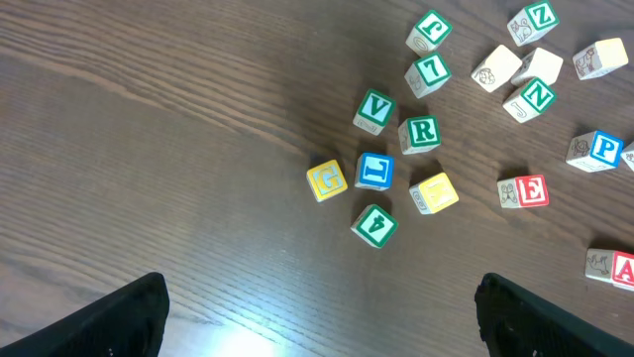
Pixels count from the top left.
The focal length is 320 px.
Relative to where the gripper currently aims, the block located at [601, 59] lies 29.5 centimetres right and 3.9 centimetres up.
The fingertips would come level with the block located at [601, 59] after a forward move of 28.4 centimetres.
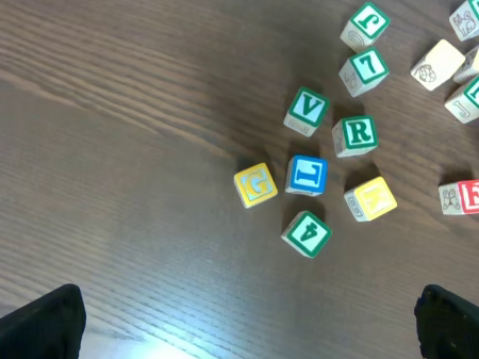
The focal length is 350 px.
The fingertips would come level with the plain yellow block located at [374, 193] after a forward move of 19.8 centimetres.
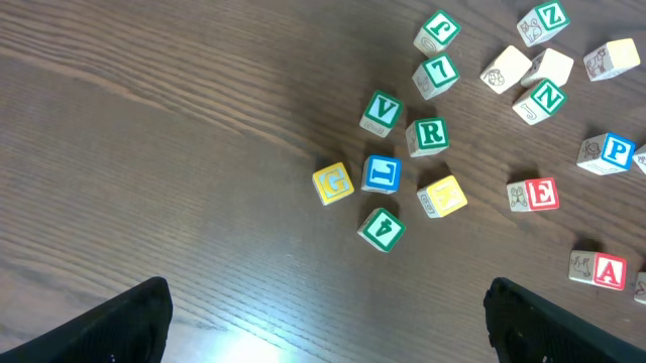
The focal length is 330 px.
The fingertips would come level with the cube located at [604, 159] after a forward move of 22.5 centimetres.
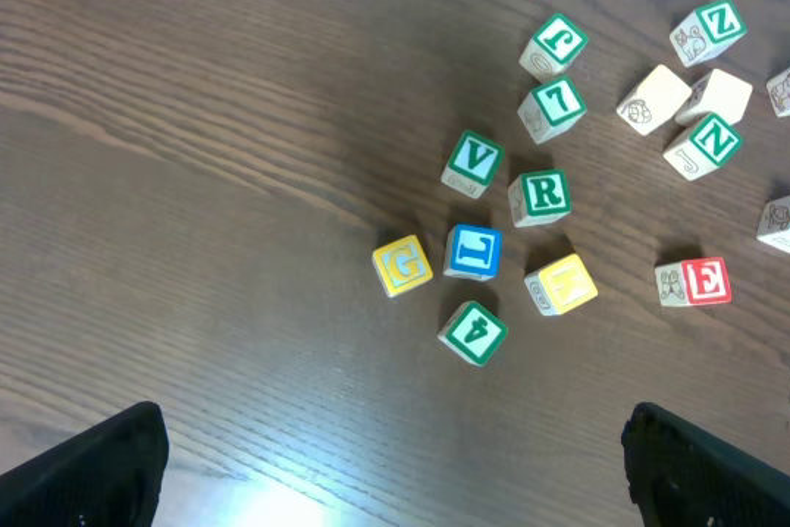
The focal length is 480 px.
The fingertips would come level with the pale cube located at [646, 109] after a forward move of 27.6 centimetres.
